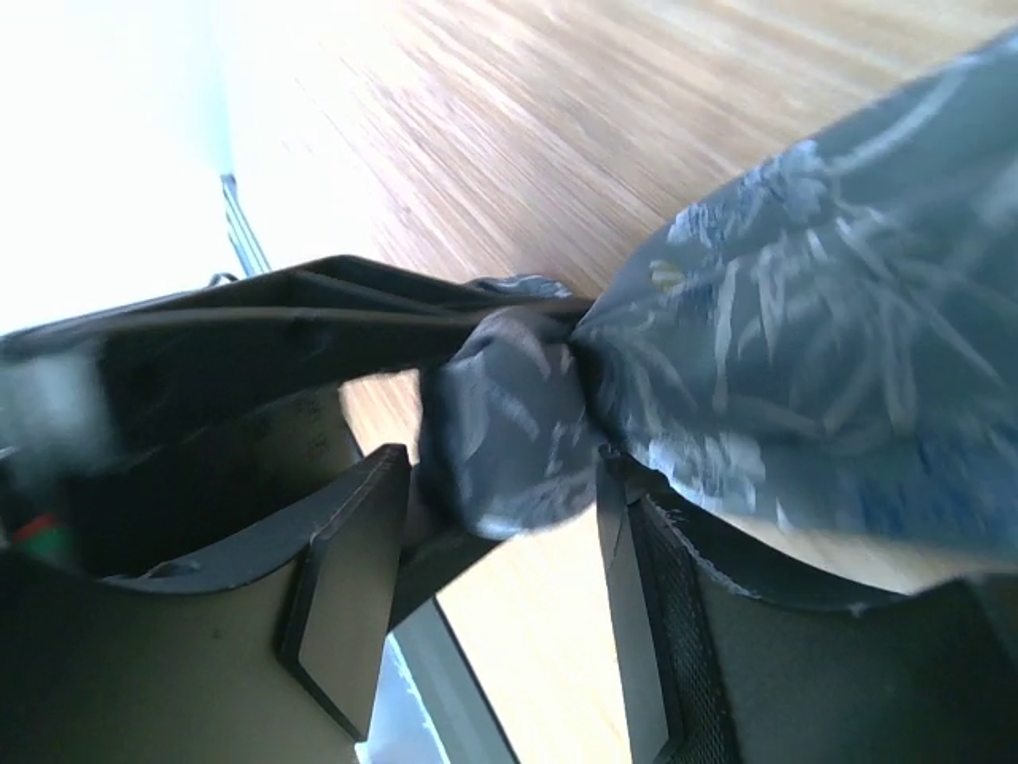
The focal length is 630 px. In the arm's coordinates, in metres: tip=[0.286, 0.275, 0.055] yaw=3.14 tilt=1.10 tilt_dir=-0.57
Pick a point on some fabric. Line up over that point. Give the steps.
Fabric: at (800, 354)
Going straight down, the gripper lands at: (499, 456)
Error right in the image ≈ 0.054 m
Error up in the image ≈ 0.037 m
Image right, in the arm's axes = (cos(yaw), sin(yaw)) = (cos(3.14), sin(3.14)) = (-1.000, 0.002)
Image up, in the arm's axes = (-sin(yaw), cos(yaw)) = (-0.002, -1.000)
Move = error right × image right + error up × image up = 0.054 × (-1.000, 0.002) + 0.037 × (-0.002, -1.000) = (-0.054, -0.037) m
Goal = tip + move = (0.286, 0.275) + (-0.054, -0.037) = (0.232, 0.238) m
Length of the move = √((-0.054)² + (-0.037)²) = 0.065 m
Lined up before the move (within 0.02 m)? 0.065 ≥ 0.02, so no
